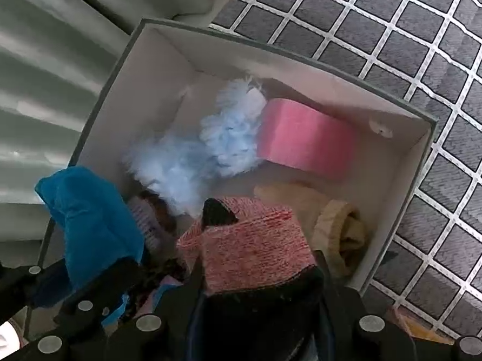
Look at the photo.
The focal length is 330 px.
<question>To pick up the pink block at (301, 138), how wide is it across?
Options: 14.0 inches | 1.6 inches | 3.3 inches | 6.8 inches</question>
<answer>1.6 inches</answer>
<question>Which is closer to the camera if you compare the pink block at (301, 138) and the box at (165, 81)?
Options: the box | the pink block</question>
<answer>the pink block</answer>
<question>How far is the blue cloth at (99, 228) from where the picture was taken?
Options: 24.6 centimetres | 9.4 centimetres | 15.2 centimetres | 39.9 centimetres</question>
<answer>15.2 centimetres</answer>
